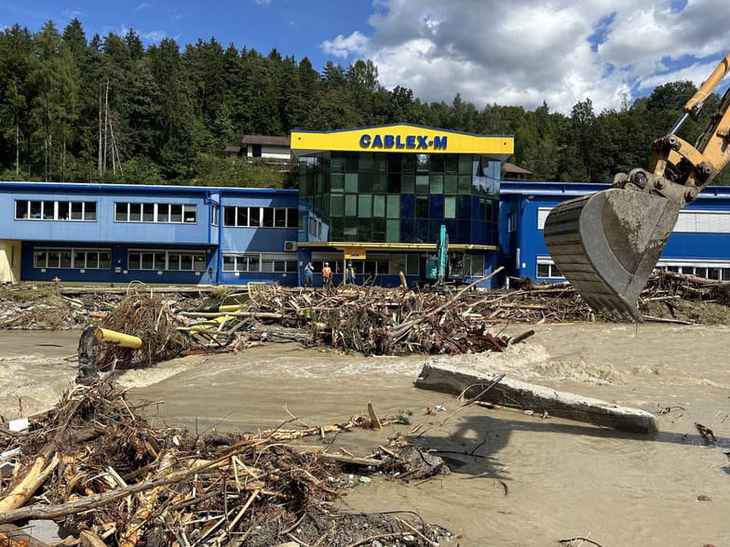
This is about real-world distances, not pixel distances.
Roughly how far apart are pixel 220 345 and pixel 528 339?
9.05 meters

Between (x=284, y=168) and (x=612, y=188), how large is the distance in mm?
73657

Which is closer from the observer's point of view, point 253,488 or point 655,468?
point 253,488

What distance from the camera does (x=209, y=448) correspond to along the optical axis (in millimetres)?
6673

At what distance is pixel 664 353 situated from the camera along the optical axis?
54.1 ft

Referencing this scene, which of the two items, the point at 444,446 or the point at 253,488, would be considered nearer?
the point at 253,488

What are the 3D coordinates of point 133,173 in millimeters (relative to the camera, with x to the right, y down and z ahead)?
(-28866, -12510, 75734)

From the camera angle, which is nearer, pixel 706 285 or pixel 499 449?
pixel 499 449

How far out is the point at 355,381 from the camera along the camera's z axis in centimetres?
1345

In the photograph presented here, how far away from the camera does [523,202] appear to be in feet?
122

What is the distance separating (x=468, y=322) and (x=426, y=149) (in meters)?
22.5

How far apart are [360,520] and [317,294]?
15765 mm

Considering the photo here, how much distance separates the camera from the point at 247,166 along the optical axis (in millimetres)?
75608

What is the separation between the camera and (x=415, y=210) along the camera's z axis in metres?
37.9

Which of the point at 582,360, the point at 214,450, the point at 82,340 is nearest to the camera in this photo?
the point at 214,450

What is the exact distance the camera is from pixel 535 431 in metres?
9.10

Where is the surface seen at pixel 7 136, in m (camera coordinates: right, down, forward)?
(-40.05, -15.42, 68.28)

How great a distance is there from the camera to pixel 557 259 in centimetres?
588

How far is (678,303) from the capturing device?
77.7 ft

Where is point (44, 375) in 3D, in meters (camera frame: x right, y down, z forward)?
(-7.16, 2.28, 13.62)

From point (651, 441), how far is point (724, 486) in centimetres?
175

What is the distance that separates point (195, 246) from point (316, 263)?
863cm

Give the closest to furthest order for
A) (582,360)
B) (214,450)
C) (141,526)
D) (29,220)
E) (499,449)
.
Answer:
(141,526), (214,450), (499,449), (582,360), (29,220)
